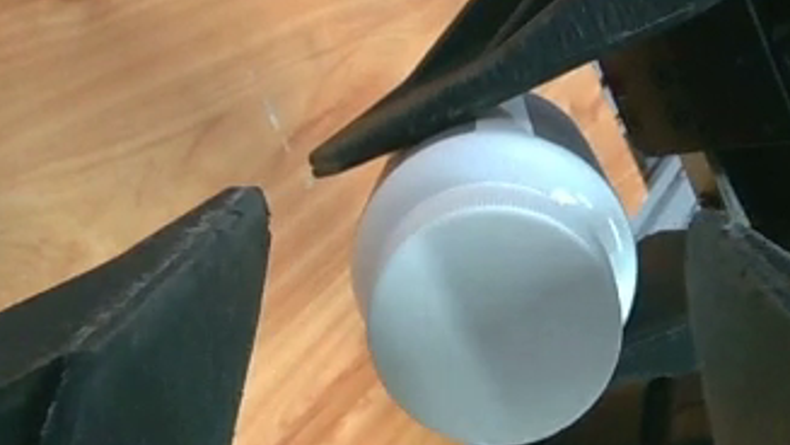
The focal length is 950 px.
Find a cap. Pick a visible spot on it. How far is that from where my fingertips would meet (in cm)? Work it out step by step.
Where the fingertips would meet: at (474, 225), depth ≈ 14.9 cm
Cap: at (494, 298), depth ≈ 13.9 cm
Ahead = object depth − fingertip depth = 13.9 − 14.9 = -1.0 cm
Right of the fingertips ≈ 0.3 cm
Down from the fingertips ≈ 1.0 cm
Distance = √(ahead² + right² + down²) = √((-1.0)² + 0.3² + 1.0²) = 1.4 cm
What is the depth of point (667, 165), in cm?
71.3
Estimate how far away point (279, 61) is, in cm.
40.3
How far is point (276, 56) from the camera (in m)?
0.404
